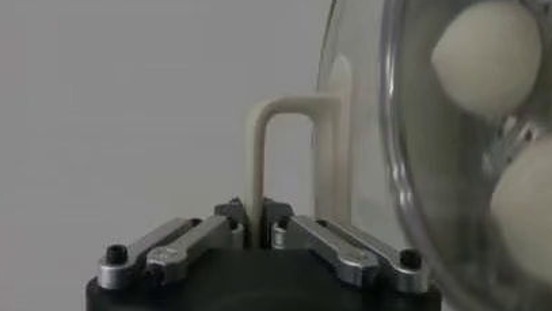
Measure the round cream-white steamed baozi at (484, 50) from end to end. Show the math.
Real span ≈ 6.5 cm
Edges: (454, 20), (528, 93)
Span in pixels = √((528 − 454)² + (93 − 20)²) = 104 px
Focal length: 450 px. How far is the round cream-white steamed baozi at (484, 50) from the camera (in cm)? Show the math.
Distance from the camera = focal length × real span / span in pixels = 450 × 6.5 / 104 = 28.1 cm
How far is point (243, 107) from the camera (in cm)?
55.5
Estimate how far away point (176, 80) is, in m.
0.559
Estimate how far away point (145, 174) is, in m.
0.554
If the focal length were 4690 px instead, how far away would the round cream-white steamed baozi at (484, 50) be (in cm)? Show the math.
Distance from the camera = focal length × real span / span in pixels = 4690 × 6.5 / 104 = 293.1 cm
